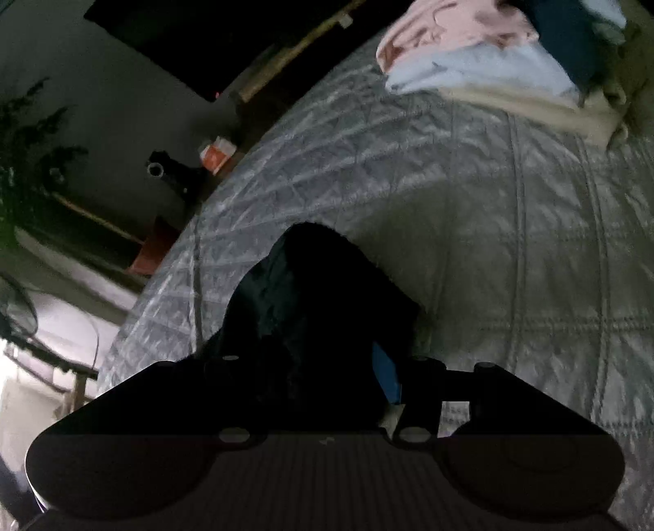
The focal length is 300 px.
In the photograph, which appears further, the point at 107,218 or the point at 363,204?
the point at 107,218

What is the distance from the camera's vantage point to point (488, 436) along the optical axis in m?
0.053

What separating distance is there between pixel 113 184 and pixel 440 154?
45.95 inches

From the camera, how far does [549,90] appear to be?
114 mm

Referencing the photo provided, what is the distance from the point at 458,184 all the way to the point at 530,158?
0.186 feet

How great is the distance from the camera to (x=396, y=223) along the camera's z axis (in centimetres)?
21.5

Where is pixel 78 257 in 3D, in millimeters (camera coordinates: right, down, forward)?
(-879, -68, 800)

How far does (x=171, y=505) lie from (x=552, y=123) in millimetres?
257

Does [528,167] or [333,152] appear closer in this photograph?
[528,167]

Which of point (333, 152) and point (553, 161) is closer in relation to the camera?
point (553, 161)

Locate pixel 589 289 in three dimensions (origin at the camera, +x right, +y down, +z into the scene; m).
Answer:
(0.131, 0.006, 0.113)

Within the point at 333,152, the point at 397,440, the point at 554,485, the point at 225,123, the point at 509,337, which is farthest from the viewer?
the point at 225,123

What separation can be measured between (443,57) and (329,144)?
182mm

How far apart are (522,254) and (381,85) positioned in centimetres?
27.6

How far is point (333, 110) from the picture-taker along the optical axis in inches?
13.90

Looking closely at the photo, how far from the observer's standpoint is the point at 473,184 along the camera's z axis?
185mm

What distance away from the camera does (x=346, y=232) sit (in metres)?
0.243

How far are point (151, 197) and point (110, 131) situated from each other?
0.317 metres

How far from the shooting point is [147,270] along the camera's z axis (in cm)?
83.5

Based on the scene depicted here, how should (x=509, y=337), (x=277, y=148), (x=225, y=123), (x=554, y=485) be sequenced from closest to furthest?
1. (x=554, y=485)
2. (x=509, y=337)
3. (x=277, y=148)
4. (x=225, y=123)

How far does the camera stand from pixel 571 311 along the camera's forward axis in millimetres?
117

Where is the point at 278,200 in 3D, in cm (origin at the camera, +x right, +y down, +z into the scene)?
(-5.8, -8.7, 33.5)

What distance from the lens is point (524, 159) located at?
0.536 feet
